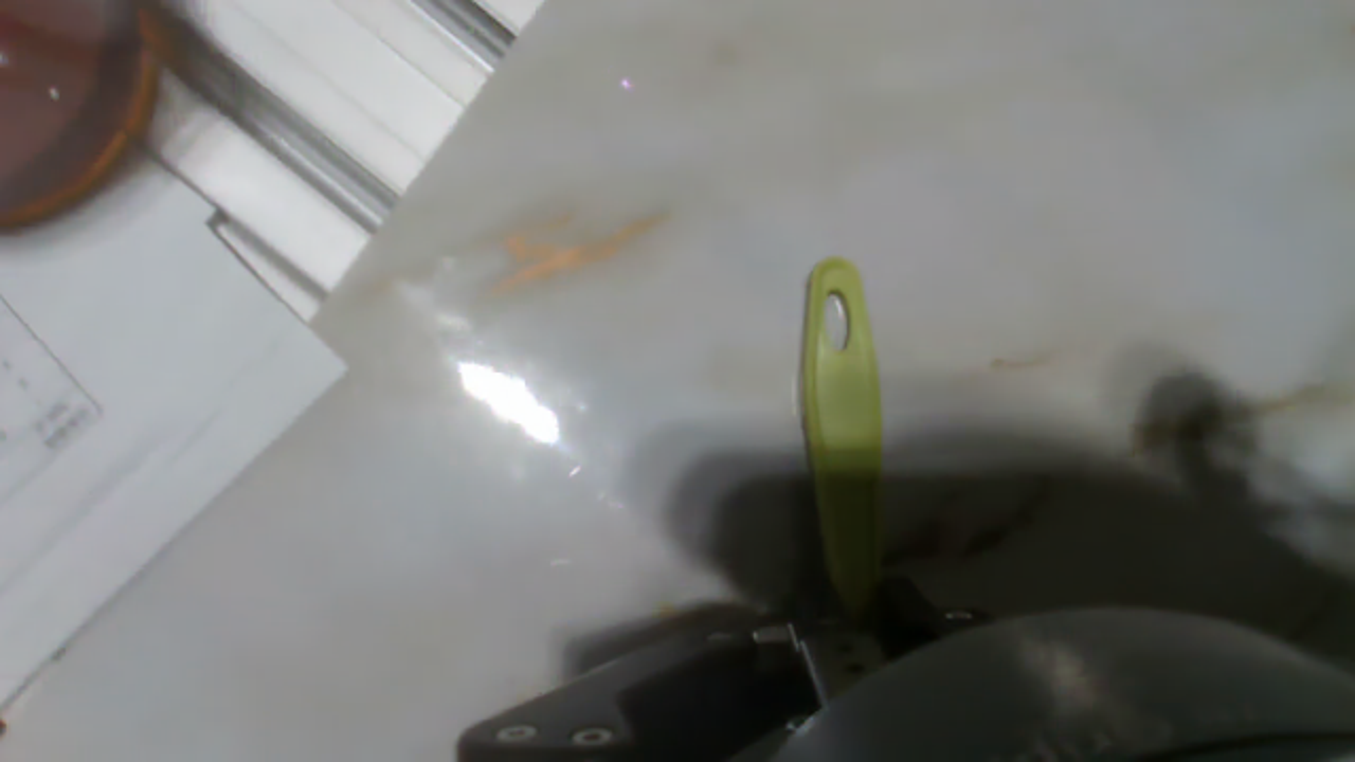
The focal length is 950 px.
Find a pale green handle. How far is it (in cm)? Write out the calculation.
Location: (839, 390)
Endpoints: (807, 442), (881, 437)
Apparent size = √((881 − 807)² + (442 − 437)²) = 74 px
True size ≈ 1.7 cm
Distance from the camera = focal length × true size ÷ apparent size = 950 × 1.7 ÷ 74 = 21.8 cm
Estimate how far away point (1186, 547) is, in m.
0.225
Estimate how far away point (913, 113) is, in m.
0.227
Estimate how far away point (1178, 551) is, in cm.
22.5
